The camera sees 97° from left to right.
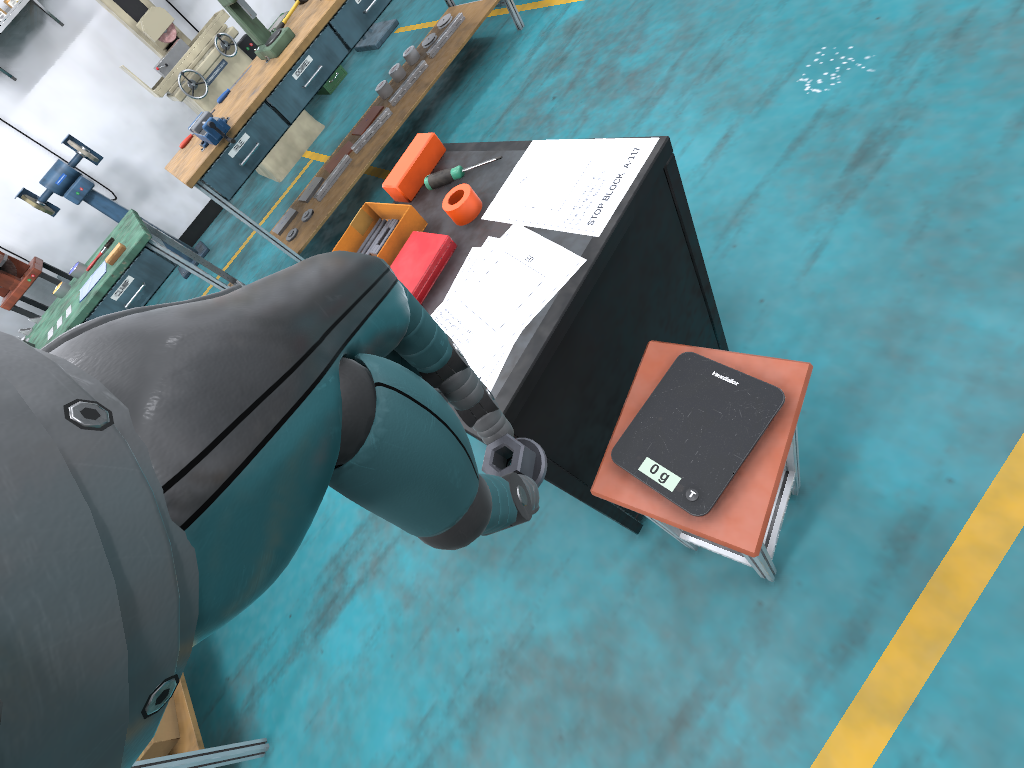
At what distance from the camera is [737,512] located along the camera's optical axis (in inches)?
24.43

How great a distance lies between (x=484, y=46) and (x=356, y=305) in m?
3.912

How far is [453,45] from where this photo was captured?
2.935 meters

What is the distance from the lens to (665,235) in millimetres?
873

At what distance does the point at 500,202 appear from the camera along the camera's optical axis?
0.928m

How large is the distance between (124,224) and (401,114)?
5.602 feet

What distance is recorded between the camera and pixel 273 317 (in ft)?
0.249

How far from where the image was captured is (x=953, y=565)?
951 mm

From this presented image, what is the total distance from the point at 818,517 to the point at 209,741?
226.6cm

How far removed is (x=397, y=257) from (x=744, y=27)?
2036 mm

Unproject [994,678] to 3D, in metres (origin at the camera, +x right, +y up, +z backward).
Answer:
(0.909, -0.555, -0.859)

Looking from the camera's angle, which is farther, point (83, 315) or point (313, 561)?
point (83, 315)

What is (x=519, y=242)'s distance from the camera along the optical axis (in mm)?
843

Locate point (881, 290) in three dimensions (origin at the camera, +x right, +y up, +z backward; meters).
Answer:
(1.009, 0.255, -1.246)

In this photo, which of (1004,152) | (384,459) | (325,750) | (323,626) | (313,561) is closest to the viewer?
(384,459)

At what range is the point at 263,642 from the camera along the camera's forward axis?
1.832 meters

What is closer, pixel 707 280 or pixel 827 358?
pixel 707 280

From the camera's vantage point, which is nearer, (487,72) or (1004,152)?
(1004,152)

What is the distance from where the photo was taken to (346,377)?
0.086 metres

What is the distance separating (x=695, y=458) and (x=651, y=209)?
443 mm

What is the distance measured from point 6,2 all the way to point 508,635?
17.825ft

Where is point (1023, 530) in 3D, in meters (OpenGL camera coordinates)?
(1.034, -0.296, -0.922)

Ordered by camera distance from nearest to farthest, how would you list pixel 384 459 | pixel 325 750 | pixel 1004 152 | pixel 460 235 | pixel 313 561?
pixel 384 459, pixel 460 235, pixel 1004 152, pixel 325 750, pixel 313 561
